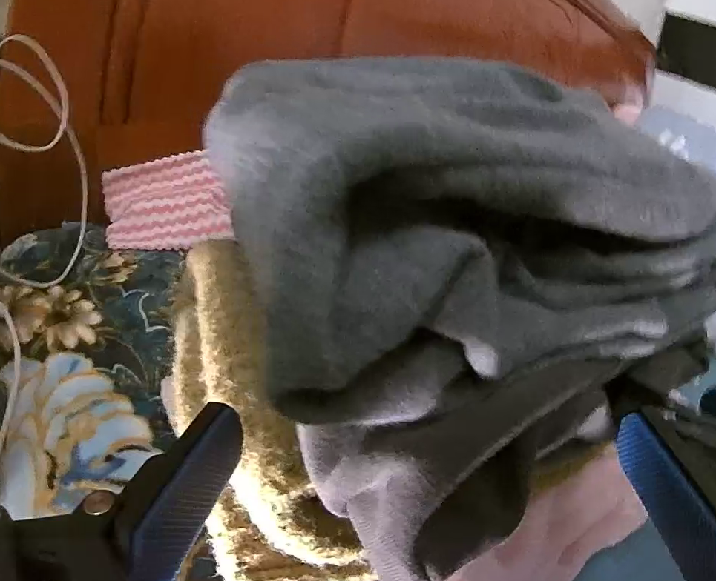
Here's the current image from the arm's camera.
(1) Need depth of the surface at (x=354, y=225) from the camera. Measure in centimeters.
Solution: 7.4
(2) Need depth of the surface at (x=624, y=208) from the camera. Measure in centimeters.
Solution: 10.7
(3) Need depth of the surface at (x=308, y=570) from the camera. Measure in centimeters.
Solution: 11.2
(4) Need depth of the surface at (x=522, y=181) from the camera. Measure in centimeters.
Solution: 8.1
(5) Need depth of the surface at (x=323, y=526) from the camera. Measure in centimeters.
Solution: 10.8
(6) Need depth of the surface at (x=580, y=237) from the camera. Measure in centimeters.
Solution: 12.2
